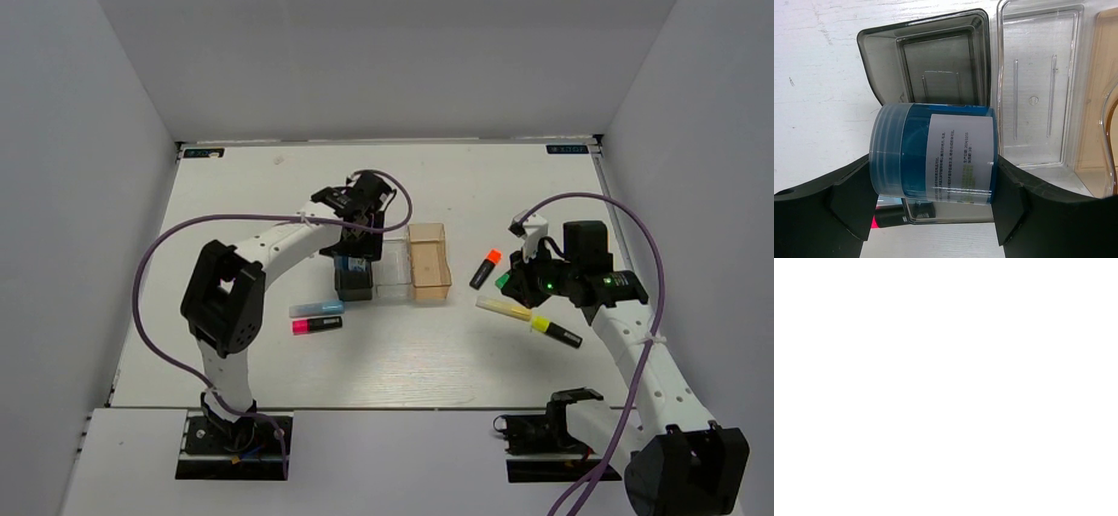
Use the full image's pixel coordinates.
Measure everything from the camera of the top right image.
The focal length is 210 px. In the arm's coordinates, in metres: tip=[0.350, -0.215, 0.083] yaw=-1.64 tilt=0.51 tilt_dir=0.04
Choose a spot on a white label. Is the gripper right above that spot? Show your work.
White label: at (936, 156)
Spot straight below the gripper: (934, 154)
Gap right in the picture ≈ 0.005 m
Gap up in the picture ≈ 0.017 m
Picture right, in the arm's axes = (cos(yaw), sin(yaw)) = (cos(-1.64), sin(-1.64)) = (-0.069, -0.998)
Picture up, in the arm's axes = (-sin(yaw), cos(yaw)) = (0.998, -0.069)
Move = gap right * picture right + gap up * picture up = 0.005 * (-0.069, -0.998) + 0.017 * (0.998, -0.069) = (0.017, -0.006) m
New position = tip + move = (0.350, -0.215) + (0.017, -0.006) = (0.367, -0.221) m
Length of the move = sqrt(0.017^2 + (-0.006)^2) = 0.018 m
Lined up (within 0.02 m)? 0.018 < 0.02, so yes
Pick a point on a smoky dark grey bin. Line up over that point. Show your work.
Smoky dark grey bin: at (930, 53)
Spot straight below the gripper: (934, 154)
Gap right in the picture ≈ -0.010 m
Gap up in the picture ≈ 0.065 m
Picture right, in the arm's axes = (cos(yaw), sin(yaw)) = (cos(-1.64), sin(-1.64)) = (-0.069, -0.998)
Picture up, in the arm's axes = (-sin(yaw), cos(yaw)) = (0.998, -0.069)
Move = gap right * picture right + gap up * picture up = -0.010 * (-0.069, -0.998) + 0.065 * (0.998, -0.069) = (0.066, 0.005) m
New position = tip + move = (0.350, -0.215) + (0.066, 0.005) = (0.416, -0.210) m
Length of the move = sqrt(0.066^2 + 0.005^2) = 0.066 m
Lined up before the move (within 0.02 m)? 0.066 >= 0.02, so no
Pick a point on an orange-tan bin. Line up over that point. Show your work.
Orange-tan bin: at (1102, 107)
Spot straight below the gripper: (934, 154)
Gap right in the picture ≈ 0.149 m
Gap up in the picture ≈ 0.019 m
Picture right, in the arm's axes = (cos(yaw), sin(yaw)) = (cos(-1.64), sin(-1.64)) = (-0.069, -0.998)
Picture up, in the arm's axes = (-sin(yaw), cos(yaw)) = (0.998, -0.069)
Move = gap right * picture right + gap up * picture up = 0.149 * (-0.069, -0.998) + 0.019 * (0.998, -0.069) = (0.009, -0.150) m
New position = tip + move = (0.350, -0.215) + (0.009, -0.150) = (0.359, -0.365) m
Length of the move = sqrt(0.009^2 + (-0.150)^2) = 0.150 m
Lined up before the move (within 0.02 m)? 0.150 >= 0.02, so no
